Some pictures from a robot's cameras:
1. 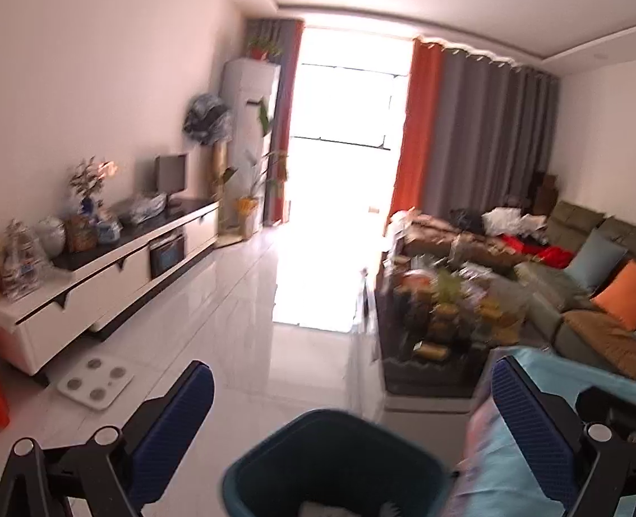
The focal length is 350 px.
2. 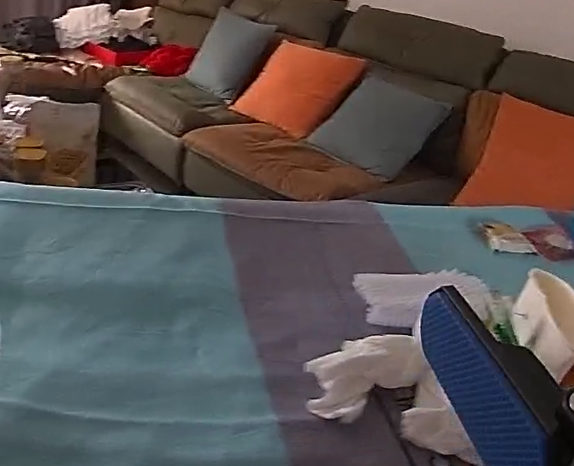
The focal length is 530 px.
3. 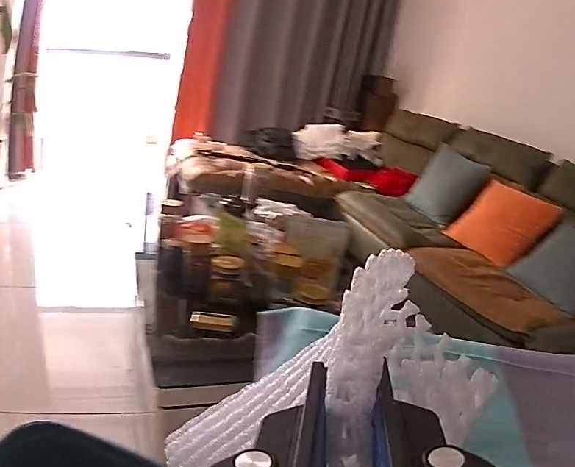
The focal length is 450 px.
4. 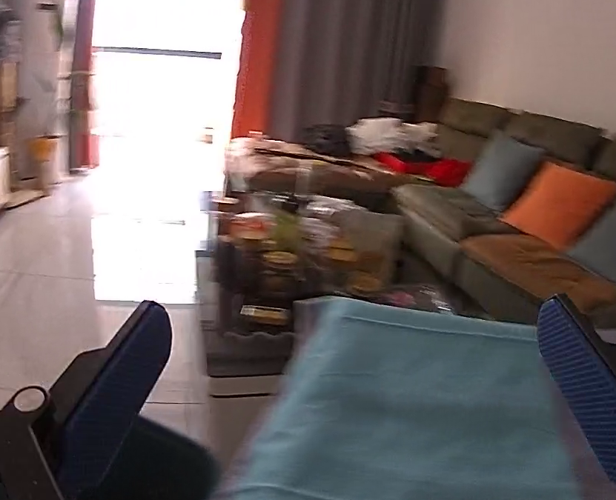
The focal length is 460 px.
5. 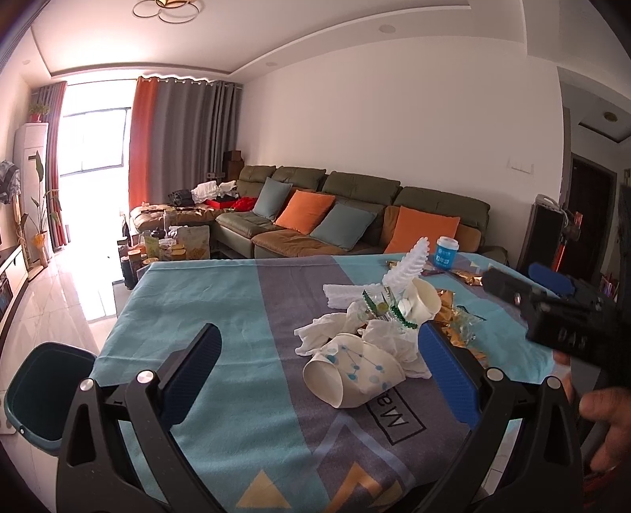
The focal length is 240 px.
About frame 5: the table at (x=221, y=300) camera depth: 0.34 metres
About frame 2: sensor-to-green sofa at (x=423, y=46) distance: 1.90 metres
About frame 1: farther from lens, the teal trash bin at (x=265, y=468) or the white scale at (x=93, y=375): The white scale
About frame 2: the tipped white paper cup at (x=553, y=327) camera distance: 0.27 metres
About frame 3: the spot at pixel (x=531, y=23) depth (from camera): 2.31 metres
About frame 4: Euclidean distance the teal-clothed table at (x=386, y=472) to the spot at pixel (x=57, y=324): 1.69 metres
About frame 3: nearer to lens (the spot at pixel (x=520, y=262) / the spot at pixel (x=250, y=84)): The spot at pixel (x=520, y=262)
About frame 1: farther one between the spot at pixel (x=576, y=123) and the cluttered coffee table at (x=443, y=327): The spot at pixel (x=576, y=123)
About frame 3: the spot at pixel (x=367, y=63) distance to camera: 3.86 metres
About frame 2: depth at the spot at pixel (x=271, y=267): 0.44 metres
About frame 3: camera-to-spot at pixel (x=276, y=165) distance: 2.80 metres
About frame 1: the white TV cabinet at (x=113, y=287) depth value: 1.52 metres
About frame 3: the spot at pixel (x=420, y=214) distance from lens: 2.33 metres
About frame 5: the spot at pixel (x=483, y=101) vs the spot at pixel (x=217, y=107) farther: The spot at pixel (x=217, y=107)
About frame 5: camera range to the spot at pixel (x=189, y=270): 0.41 metres
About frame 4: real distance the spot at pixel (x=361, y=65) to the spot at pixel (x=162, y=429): 3.78 metres
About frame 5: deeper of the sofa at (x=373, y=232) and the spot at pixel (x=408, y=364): The sofa at (x=373, y=232)
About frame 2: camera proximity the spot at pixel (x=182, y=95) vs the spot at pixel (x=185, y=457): The spot at pixel (x=185, y=457)
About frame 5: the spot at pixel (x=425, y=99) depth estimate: 1.56 metres
